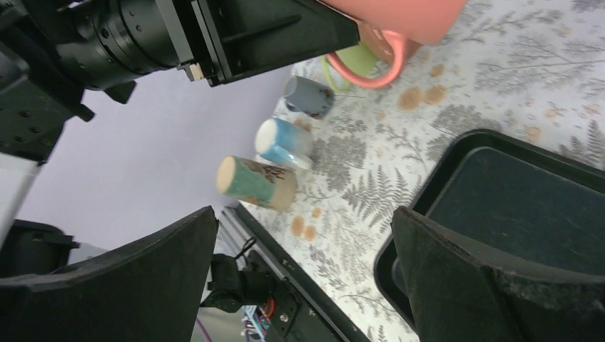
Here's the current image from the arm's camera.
Quick check: is the green mug located at (259, 183) less than 6 cm wide? Answer: No.
Against the salmon-pink square-based ceramic mug located at (417, 21), is the green mug located at (259, 183) positioned right or left in this shot? Answer: Left.
Toward the green mug located at (259, 183): must the black rectangular plastic tray located at (513, 195) shift left or right in the frame? Answer: Left.
To reach the pink handle, which way would the green mug located at (259, 183) need to slide across the image, right or left? Answer: Right.
camera-relative depth of the pink handle versus the black rectangular plastic tray located at (513, 195): farther or closer? Answer: Closer.
